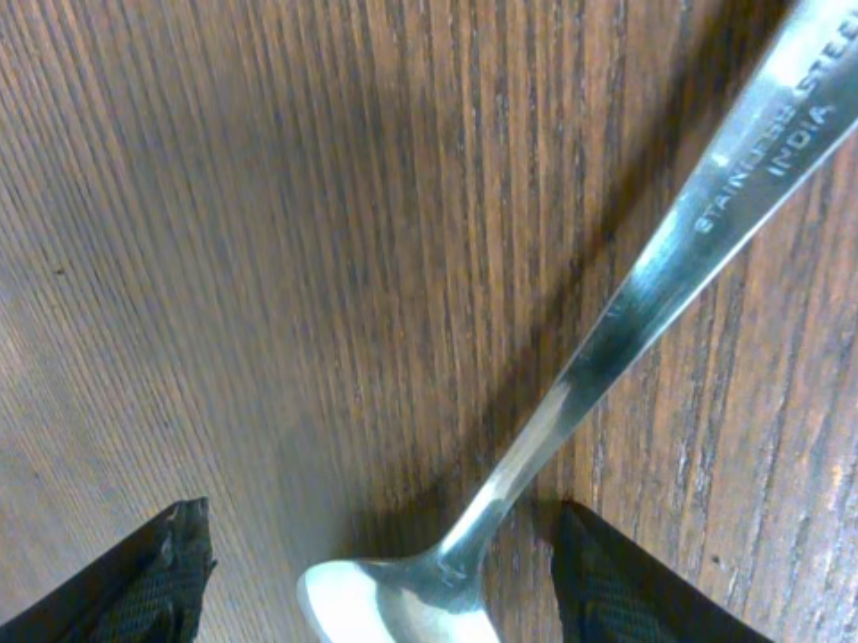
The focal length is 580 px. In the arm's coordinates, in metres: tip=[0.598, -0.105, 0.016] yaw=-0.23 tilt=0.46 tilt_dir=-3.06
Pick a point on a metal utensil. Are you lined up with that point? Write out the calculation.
Metal utensil: pixel (851, 45)
Going straight down, the gripper lands at: (409, 471)
Error right in the picture ~ 0.041 m
Error up in the picture ~ 0.072 m
Picture right, in the arm's axes = (cos(yaw), sin(yaw)) = (cos(-0.23), sin(-0.23)) = (0.974, -0.228)
Picture up, in the arm's axes = (-sin(yaw), cos(yaw)) = (0.228, 0.974)
Move = error right * picture right + error up * picture up = 0.041 * (0.974, -0.228) + 0.072 * (0.228, 0.974) = (0.056, 0.061) m
Target = tip + move = (0.598, -0.105) + (0.056, 0.061) = (0.654, -0.044) m
Length of the move = sqrt(0.056**2 + 0.061**2) = 0.083 m
Lined up (within 0.02 m)? 0.083 >= 0.02, so no
